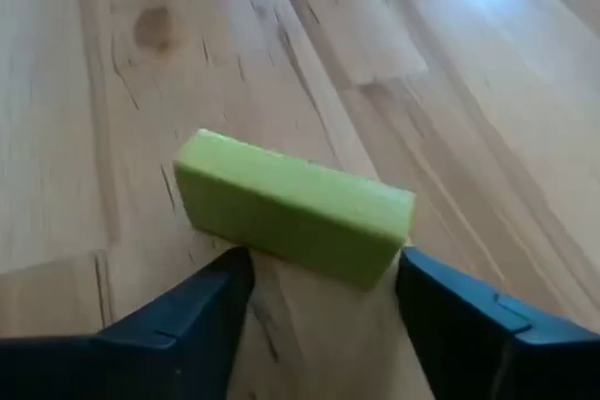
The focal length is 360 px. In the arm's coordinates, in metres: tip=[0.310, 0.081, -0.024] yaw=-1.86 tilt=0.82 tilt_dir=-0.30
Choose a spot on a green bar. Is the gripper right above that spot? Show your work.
Green bar: at (295, 209)
Spot straight below the gripper: (325, 262)
Offset right in the image ≈ -0.010 m
Offset up in the image ≈ 0.001 m
Image right, in the arm's axes = (cos(yaw), sin(yaw)) = (cos(-1.86), sin(-1.86)) = (-0.285, -0.958)
Image up, in the arm's axes = (-sin(yaw), cos(yaw)) = (0.958, -0.285)
Move = offset right × image right + offset up × image up = -0.010 × (-0.285, -0.958) + 0.001 × (0.958, -0.285) = (0.004, 0.009) m
Target = tip + move = (0.310, 0.081) + (0.004, 0.009) = (0.314, 0.090) m
Length of the move = √(0.004² + 0.009²) = 0.010 m
Lined up (within 0.02 m)? 0.010 < 0.02, so yes
